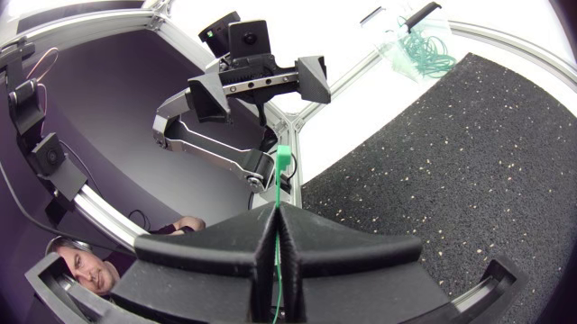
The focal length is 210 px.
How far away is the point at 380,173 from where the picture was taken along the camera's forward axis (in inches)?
14.29

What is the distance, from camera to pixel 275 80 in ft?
0.706

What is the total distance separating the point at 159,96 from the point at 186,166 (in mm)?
783

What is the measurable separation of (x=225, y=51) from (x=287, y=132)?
21.20 inches

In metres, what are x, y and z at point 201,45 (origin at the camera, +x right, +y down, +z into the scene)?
(-0.294, -0.400, 0.655)

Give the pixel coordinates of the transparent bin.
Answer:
(410, 40)

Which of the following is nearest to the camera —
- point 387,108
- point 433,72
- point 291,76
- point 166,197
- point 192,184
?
point 291,76

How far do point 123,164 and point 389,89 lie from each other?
59.83 inches

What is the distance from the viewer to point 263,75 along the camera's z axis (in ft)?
0.713

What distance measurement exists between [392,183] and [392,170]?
28 mm

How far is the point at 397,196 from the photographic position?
30.1 cm

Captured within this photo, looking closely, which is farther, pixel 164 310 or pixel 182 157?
pixel 182 157

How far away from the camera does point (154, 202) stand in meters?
1.157

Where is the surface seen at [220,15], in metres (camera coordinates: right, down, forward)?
(-0.224, -0.512, 0.623)

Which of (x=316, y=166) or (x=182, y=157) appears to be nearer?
(x=316, y=166)

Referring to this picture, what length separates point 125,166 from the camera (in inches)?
43.58

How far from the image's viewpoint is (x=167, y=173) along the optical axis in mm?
1353

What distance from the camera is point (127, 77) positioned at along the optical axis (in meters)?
1.440
